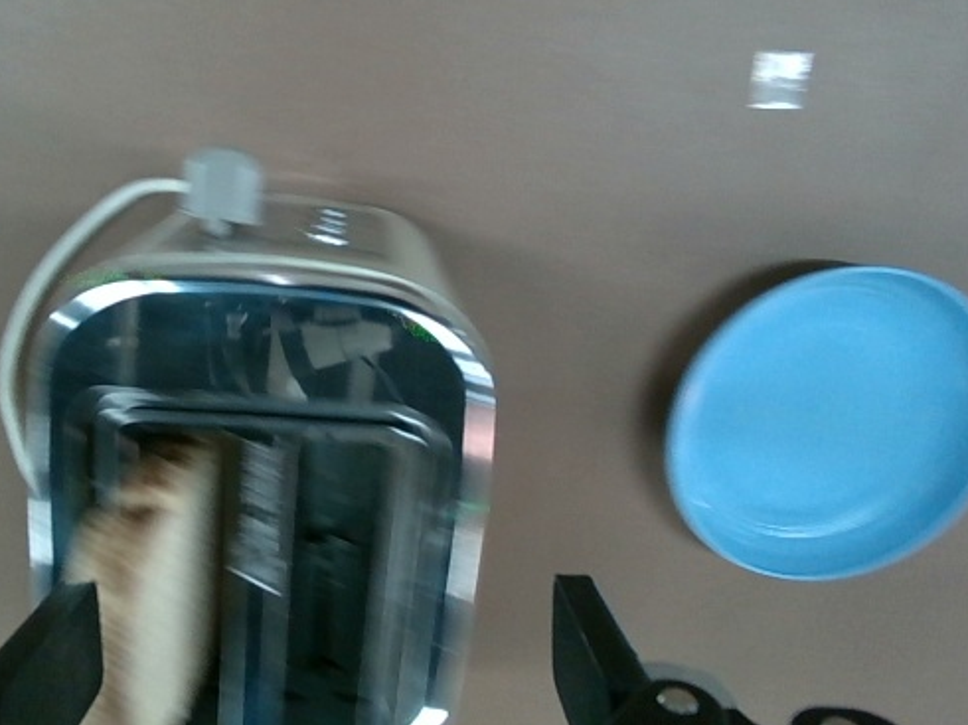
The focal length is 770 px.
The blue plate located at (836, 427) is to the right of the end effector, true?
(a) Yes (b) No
(a) Yes
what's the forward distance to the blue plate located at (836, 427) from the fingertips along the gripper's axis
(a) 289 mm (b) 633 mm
(a) 289 mm
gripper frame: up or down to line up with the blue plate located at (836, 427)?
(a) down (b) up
(a) down
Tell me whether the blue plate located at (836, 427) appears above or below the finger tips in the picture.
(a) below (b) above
(b) above
